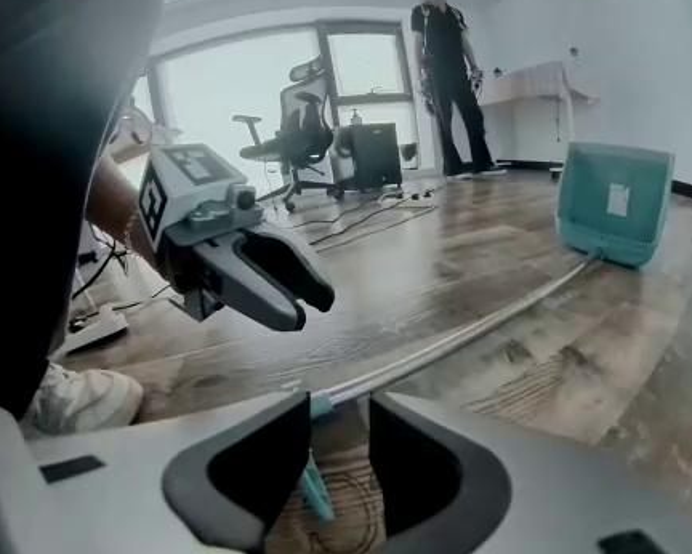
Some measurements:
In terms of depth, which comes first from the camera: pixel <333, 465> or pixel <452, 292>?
pixel <333, 465>
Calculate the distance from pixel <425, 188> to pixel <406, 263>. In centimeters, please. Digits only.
125.0
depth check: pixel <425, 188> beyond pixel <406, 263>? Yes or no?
Yes.
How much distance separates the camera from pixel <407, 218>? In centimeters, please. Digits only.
84.5
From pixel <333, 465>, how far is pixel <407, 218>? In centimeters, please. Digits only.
80.5
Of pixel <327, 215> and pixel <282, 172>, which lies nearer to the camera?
pixel <327, 215>
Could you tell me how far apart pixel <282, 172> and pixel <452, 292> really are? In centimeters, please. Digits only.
165.0
